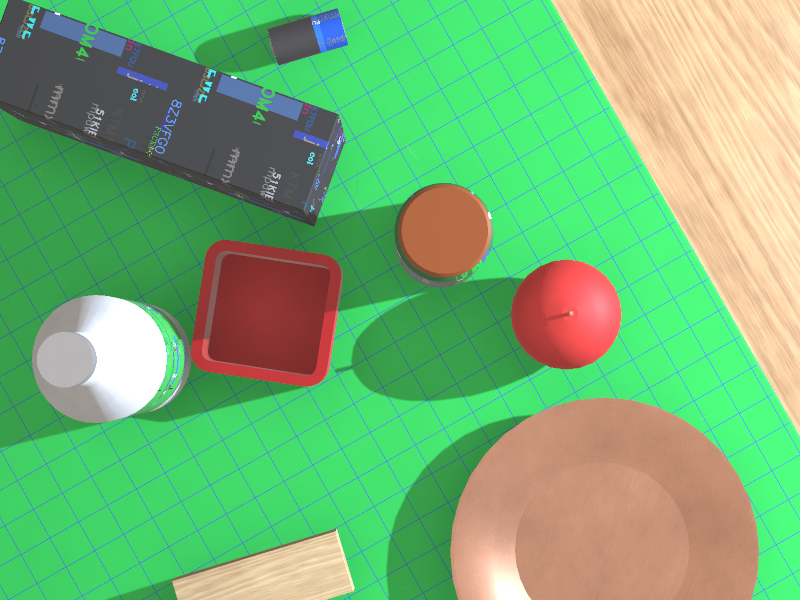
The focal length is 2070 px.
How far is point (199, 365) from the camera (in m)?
1.37
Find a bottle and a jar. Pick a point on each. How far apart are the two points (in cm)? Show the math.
Bottle: pixel (110, 358), depth: about 117.8 cm
Jar: pixel (443, 234), depth: about 127.6 cm
Gap in the image plane: about 20.5 cm
Depth gap = 127.6 - 117.8 = 9.8 cm
Distance = sqrt(gap in the image plane^2 + depth gap^2) = sqrt(20.5^2 + 9.8^2) = 22.7 cm
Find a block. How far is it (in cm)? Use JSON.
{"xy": [275, 574], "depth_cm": 138.9}
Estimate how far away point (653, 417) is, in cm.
139.5
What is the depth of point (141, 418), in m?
1.42
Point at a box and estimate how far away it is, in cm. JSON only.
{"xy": [167, 112], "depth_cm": 126.7}
